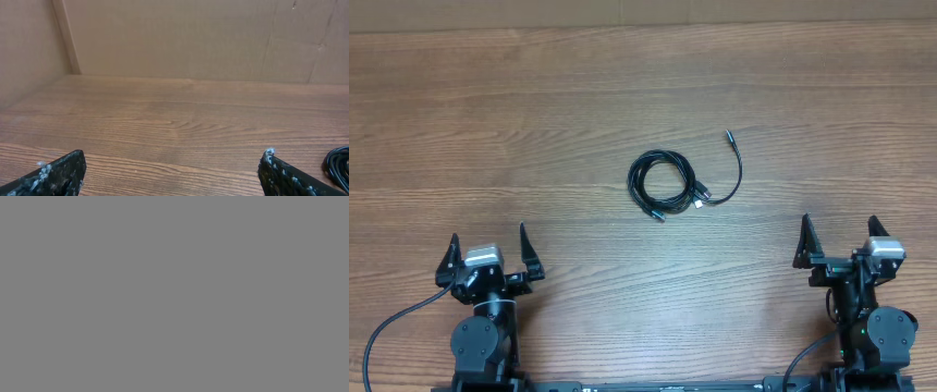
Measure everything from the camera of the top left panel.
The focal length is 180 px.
gripper pushed 6 centimetres where it points... still short of the coil located at x=337, y=163? True or false?
True.

For alignment with the coil located at x=337, y=163, how should the TCP move sideways and vertically in the tool frame? Tell me briefly.
Approximately 25.4 centimetres right and 14.0 centimetres down.

